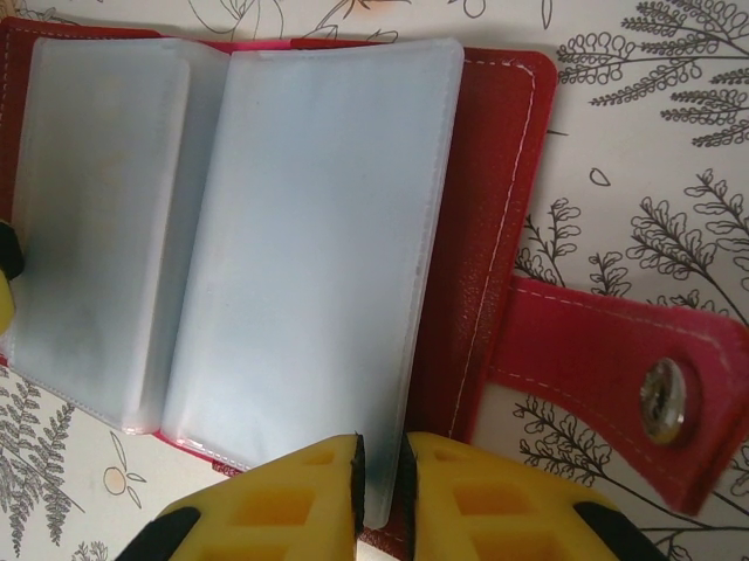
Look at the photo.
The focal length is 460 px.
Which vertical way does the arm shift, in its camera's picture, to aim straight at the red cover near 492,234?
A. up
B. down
A
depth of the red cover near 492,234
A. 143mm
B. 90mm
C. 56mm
B
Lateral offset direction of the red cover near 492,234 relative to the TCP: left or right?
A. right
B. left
A
